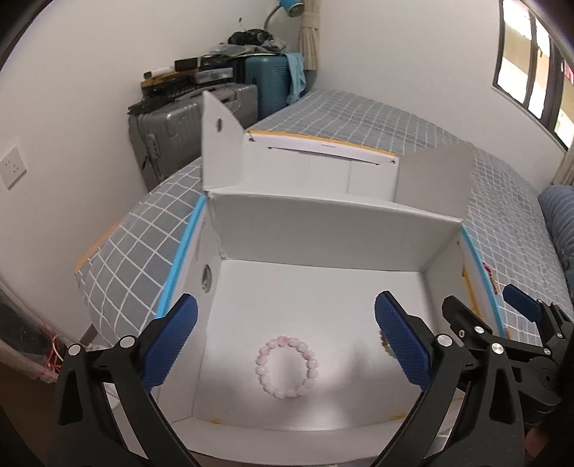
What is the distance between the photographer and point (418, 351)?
0.06 meters

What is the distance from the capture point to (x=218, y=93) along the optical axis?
59.3 cm

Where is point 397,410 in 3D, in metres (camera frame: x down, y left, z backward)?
(0.212, -0.136, -0.178)

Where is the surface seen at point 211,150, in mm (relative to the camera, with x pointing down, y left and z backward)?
(-97, 85, -229)

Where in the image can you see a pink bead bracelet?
(287, 366)

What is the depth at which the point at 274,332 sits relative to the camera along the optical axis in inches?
9.63

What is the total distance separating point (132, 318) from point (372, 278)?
1.137ft

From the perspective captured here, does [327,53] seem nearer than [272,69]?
No

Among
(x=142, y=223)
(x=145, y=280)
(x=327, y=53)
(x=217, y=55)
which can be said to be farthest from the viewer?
(x=327, y=53)

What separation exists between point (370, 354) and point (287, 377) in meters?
0.10

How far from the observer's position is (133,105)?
1.570 ft

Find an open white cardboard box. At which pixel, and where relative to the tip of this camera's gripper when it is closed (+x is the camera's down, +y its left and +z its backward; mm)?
[323, 229], offset (-42, -44, -124)

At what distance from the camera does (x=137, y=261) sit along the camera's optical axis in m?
0.28

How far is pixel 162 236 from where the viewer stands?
12.35 inches

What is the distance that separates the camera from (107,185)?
22.52 inches

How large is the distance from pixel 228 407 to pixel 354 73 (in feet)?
4.42

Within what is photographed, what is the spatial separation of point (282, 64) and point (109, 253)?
36.64 inches

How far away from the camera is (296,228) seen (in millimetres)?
255

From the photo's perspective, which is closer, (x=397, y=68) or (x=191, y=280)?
(x=191, y=280)
